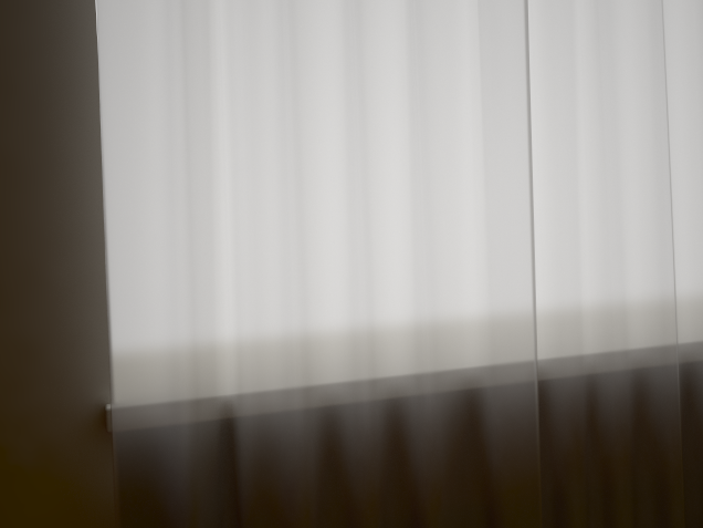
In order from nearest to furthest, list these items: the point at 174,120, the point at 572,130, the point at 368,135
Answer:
1. the point at 174,120
2. the point at 368,135
3. the point at 572,130

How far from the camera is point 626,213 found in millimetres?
1737

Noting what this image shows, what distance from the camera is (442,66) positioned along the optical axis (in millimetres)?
1617

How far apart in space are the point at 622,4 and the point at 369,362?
2.56ft

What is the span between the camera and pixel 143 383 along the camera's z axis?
5.00 feet

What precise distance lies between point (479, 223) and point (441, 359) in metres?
0.24

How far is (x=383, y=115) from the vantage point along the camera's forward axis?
5.27ft

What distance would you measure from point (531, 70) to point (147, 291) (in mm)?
756

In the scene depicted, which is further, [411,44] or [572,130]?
[572,130]

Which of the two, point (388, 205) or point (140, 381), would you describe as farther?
point (388, 205)

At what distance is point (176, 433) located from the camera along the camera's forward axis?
152cm

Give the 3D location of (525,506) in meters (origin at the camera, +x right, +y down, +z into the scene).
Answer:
(0.29, 0.41, 1.69)

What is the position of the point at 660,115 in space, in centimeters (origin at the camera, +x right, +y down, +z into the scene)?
(55, -26, 170)

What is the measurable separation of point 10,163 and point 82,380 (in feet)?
1.18

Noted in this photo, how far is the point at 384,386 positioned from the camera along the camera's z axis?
164 cm

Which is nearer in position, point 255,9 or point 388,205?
point 255,9

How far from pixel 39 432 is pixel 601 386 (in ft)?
3.12

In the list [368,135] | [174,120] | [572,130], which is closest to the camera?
[174,120]

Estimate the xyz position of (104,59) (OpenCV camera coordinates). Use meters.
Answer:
(-0.37, -0.31, 1.46)

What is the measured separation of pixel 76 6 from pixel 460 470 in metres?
0.99

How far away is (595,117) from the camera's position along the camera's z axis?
5.57 feet

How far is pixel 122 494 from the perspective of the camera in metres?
1.53

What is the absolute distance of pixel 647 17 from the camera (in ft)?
5.58
